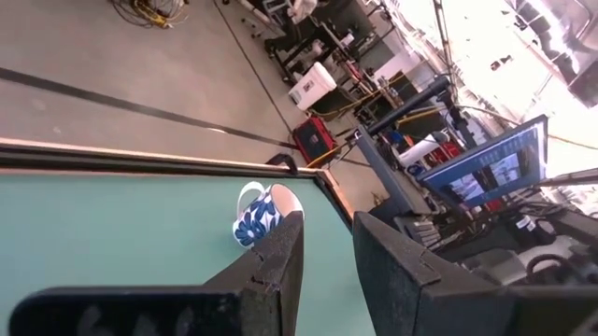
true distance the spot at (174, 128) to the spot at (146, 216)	1.69 m
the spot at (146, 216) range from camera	0.42 m
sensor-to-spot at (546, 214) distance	0.61 m
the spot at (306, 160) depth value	3.33 m
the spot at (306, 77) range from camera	4.22 m
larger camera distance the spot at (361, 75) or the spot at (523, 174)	the spot at (361, 75)
